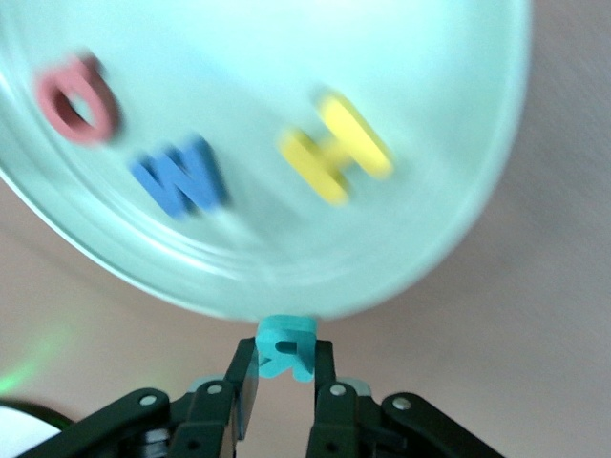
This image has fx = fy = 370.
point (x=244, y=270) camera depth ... 0.181m
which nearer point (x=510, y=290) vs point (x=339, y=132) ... Point (x=339, y=132)
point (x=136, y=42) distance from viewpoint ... 0.134m
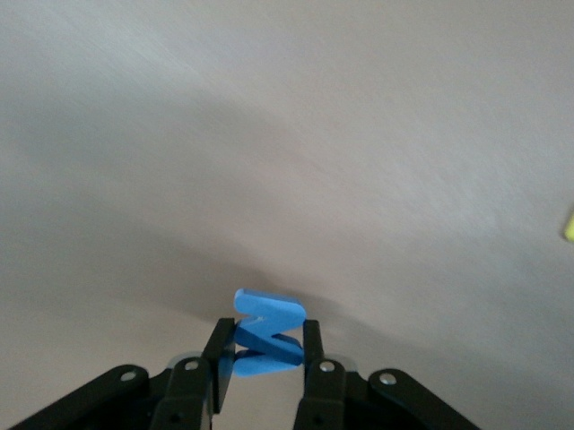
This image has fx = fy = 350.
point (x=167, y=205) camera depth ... 0.180m
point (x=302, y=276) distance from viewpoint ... 0.184m
